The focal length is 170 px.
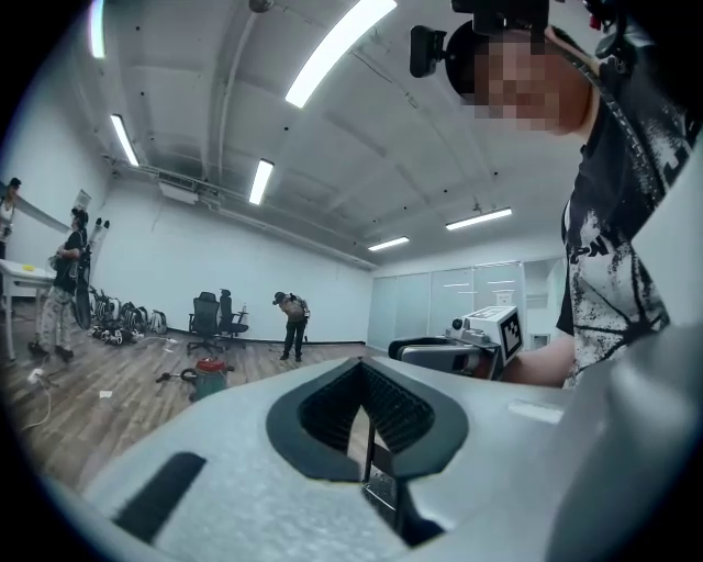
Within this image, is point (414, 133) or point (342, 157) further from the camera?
point (342, 157)

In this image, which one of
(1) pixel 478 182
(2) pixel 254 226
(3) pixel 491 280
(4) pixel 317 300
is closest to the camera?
(1) pixel 478 182

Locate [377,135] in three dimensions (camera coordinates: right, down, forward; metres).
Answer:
(0.348, -2.368, 2.261)

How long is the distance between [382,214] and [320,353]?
13.226ft

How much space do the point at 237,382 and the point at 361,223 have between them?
4.823 m

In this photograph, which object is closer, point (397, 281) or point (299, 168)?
point (299, 168)

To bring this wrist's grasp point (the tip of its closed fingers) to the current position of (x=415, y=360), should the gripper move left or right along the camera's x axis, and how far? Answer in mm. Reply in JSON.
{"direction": "right", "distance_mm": 54}

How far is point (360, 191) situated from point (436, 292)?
3.208 m

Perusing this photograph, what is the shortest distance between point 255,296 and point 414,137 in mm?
4750

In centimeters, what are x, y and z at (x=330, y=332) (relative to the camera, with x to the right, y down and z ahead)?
(-82.1, 173.0, 497.7)

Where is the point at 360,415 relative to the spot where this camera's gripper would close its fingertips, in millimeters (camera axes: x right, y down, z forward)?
(44, 1609, 1526)

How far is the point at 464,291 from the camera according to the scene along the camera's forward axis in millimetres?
3568

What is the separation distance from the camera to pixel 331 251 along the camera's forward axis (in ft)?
15.780

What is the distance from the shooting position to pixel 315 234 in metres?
4.763

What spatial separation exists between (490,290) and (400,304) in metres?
2.510

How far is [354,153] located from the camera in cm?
264.8

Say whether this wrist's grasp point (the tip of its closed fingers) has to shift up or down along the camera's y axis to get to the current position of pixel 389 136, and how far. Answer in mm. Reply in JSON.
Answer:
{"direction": "up", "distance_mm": 2403}

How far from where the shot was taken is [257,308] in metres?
3.745

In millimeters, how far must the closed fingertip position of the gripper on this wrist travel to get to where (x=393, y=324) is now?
5161

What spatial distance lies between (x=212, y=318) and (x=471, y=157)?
223.87 inches

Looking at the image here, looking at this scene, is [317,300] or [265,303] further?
[317,300]

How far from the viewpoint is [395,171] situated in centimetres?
287.7

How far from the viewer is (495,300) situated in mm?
2960

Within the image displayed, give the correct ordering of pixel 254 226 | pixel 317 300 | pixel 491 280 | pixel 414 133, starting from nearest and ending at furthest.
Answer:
pixel 414 133
pixel 491 280
pixel 254 226
pixel 317 300

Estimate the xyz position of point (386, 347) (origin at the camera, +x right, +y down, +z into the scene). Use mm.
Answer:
(934, 2231, 4931)

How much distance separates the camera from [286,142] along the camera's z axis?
2.312 meters

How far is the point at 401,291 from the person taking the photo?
4.996m
